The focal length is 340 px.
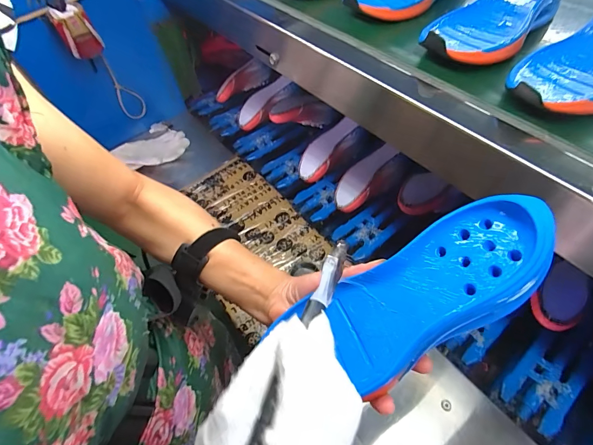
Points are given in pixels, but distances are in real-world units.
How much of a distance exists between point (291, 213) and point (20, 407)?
60.6 centimetres

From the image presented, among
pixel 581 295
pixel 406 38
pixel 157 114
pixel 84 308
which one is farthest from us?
pixel 157 114

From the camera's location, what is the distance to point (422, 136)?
37.4cm

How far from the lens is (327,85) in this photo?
46.5 centimetres

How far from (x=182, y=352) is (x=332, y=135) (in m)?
0.62

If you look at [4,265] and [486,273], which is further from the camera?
[486,273]

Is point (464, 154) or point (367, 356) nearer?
point (367, 356)

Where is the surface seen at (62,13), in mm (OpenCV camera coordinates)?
(-455, -414, 711)

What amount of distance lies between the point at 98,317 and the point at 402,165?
2.179 feet

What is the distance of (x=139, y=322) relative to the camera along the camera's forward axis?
288 millimetres

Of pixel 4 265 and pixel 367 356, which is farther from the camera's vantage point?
pixel 367 356

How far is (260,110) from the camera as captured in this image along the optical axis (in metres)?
0.97

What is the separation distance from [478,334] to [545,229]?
0.44 m

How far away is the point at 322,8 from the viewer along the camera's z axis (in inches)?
20.24

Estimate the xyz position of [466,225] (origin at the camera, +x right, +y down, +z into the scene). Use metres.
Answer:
(0.137, 0.002, 0.260)

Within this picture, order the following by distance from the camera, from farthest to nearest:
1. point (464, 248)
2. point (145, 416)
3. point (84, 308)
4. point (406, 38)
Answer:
1. point (406, 38)
2. point (145, 416)
3. point (464, 248)
4. point (84, 308)

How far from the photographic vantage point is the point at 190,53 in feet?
3.35

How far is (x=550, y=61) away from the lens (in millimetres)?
335

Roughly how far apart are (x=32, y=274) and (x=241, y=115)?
0.87 m

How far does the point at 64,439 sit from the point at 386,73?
1.389 ft

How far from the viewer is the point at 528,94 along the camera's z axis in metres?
0.30

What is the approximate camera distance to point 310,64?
475 millimetres

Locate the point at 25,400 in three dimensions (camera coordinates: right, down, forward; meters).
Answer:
(-0.131, 0.087, 0.182)
